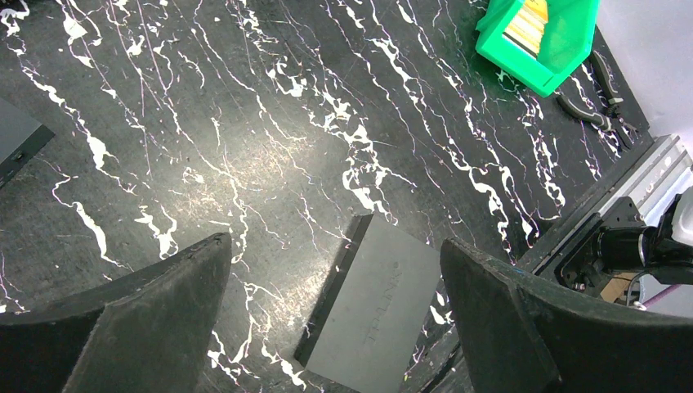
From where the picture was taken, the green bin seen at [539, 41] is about 19.5 inches away.
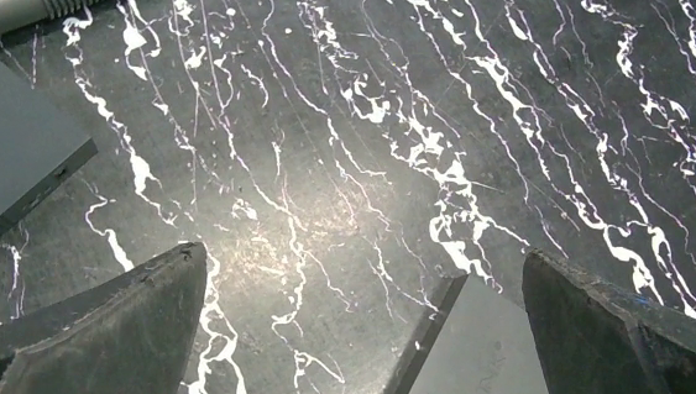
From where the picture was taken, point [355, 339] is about 15.5 inches away.
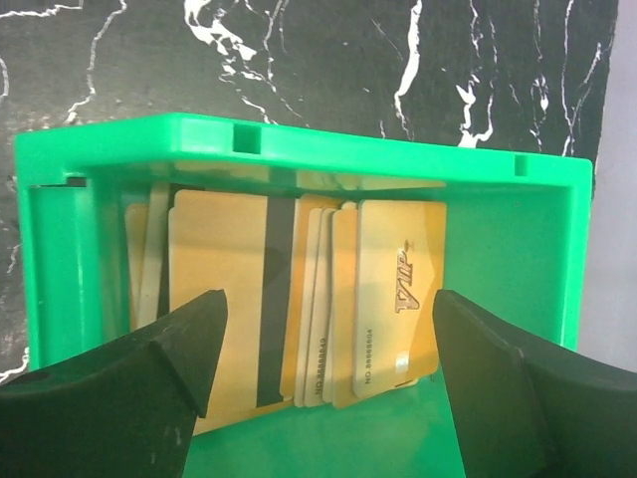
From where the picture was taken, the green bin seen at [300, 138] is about 4.1 inches away.
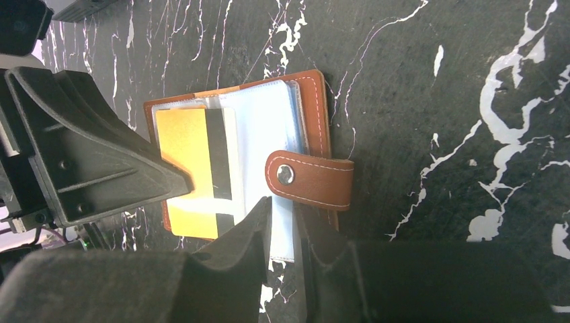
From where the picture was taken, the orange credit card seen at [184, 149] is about 7.3 inches away.
